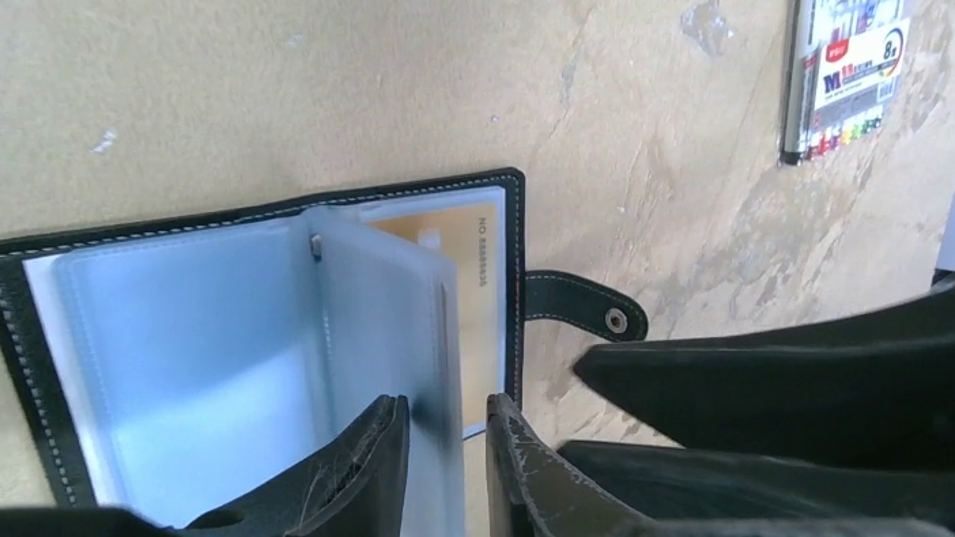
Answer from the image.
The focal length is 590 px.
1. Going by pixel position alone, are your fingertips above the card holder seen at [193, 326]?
no
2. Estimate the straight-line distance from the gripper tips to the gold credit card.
around 76 millimeters
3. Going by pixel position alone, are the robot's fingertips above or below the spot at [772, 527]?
above
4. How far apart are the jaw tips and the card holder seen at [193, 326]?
around 76 millimeters
